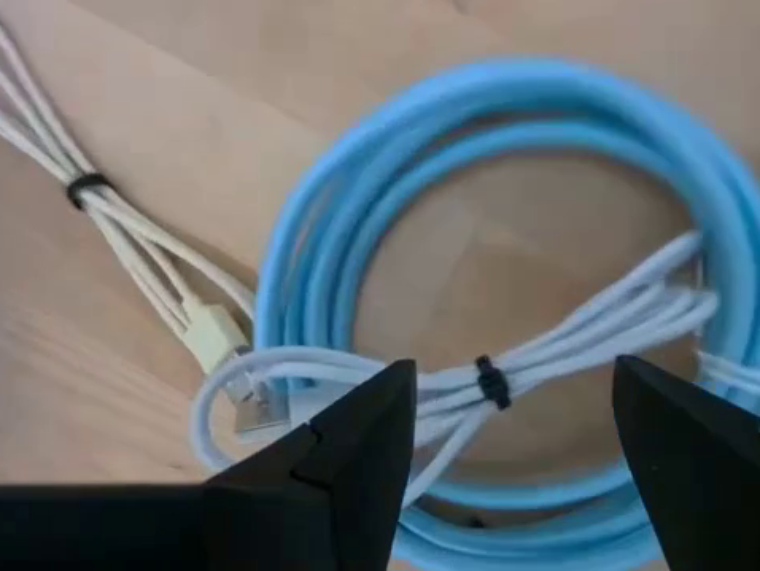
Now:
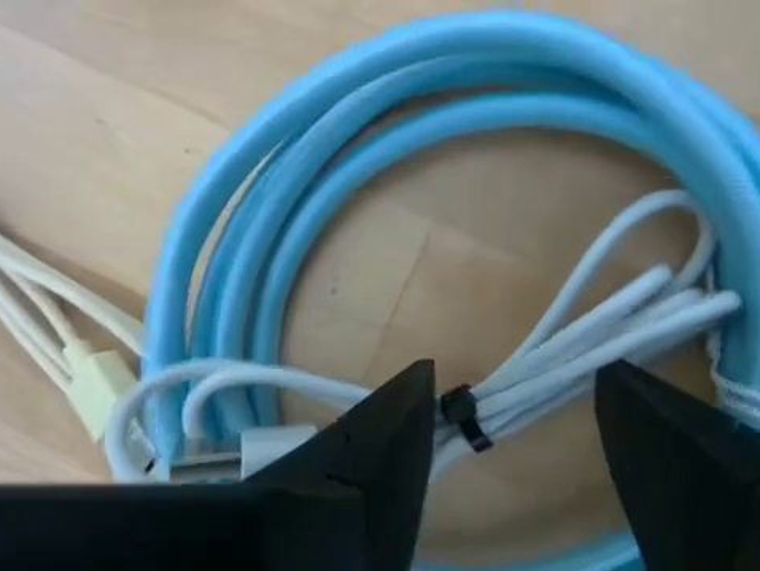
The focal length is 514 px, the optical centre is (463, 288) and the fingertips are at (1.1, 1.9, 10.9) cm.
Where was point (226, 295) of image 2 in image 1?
[314, 277]
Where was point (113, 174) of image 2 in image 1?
[226, 163]
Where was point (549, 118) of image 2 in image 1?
[579, 143]
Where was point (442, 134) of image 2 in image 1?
[490, 151]
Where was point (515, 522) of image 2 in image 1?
[534, 457]
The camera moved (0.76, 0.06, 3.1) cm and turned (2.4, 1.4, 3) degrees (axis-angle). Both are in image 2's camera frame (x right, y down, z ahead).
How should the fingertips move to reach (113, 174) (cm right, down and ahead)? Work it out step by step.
In image 1: (226, 163)
Lens distortion: small
Without the rotation = (226, 163) rotated by (-2.4, -1.4, -3) degrees = (207, 197)
Parallax in x = 207 - 113 = 94 px
Pixels from centre = 207 - 463 = -256 px
Depth = (focal length × move right - pixels from centre × move ahead) / parallax = (514 × 0.76 - (-256) × 3.1) / 94 = (390.64 - (-793.6)) / 94 = 1184.24 / 94 = 12.6 cm
Right of the camera = (x - centre x) × depth / focal length = (113 - 463) × 12.6 / 514 = -8.6 cm
Down from the camera = (y - centre y) × depth / focal length = (174 - 288) × 12.6 / 514 = -2.8 cm
From the fingertips = (right, down, depth) - fingertips = (-8.6, -2.8, 12.6) - (1.1, 1.9, 10.9) = (-9.7, -4.7, 1.7) cm
Is that point where the fingertips would close? no
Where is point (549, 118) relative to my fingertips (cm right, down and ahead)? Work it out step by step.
In image 1: (579, 143)
Lens distortion: small
Without the rotation = (579, 143) rotated by (-2.4, -1.4, -3) degrees = (558, 161)
Parallax in y = 161 - 118 = 43 px
Pixels from centre = 161 - 288 = -127 px
Depth = (focal length × move down - pixels from centre × move ahead) / parallax = (514 × 0.06 - (-127) × 3.1) / 43 = (30.84 - (-393.7)) / 43 = 424.54 / 43 = 9.9 cm
Right of the camera = (x - centre x) × depth / focal length = (549 - 463) × 9.9 / 514 = 1.7 cm
Down from the camera = (y - centre y) × depth / focal length = (118 - 288) × 9.9 / 514 = -3.3 cm
From the fingertips = (right, down, depth) - fingertips = (1.7, -3.3, 9.9) - (1.1, 1.9, 10.9) = (0.6, -5.2, -1.0) cm
Is that point where the fingertips would close? no
